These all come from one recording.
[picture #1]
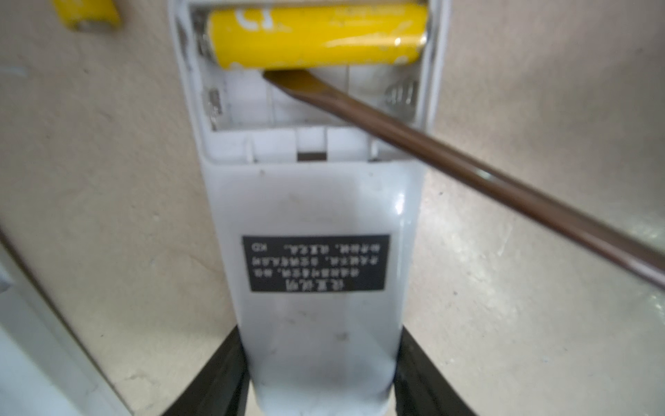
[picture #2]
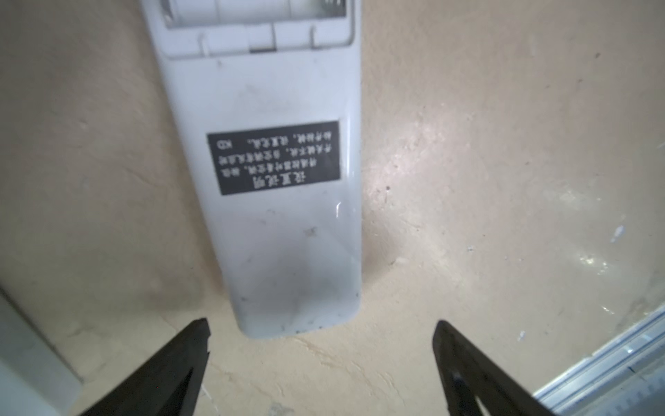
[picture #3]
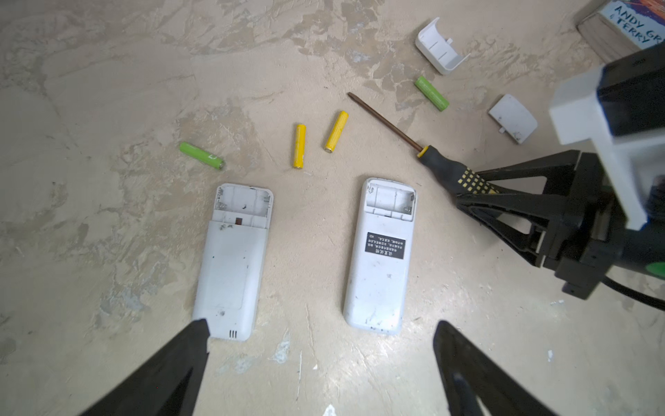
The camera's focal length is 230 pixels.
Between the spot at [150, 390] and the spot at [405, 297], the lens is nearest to the spot at [150, 390].
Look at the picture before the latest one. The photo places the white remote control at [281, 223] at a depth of 3.1 inches.
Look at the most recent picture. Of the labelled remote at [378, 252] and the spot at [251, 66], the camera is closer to the labelled remote at [378, 252].
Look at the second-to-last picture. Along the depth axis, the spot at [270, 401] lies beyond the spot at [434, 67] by 2.2 inches.
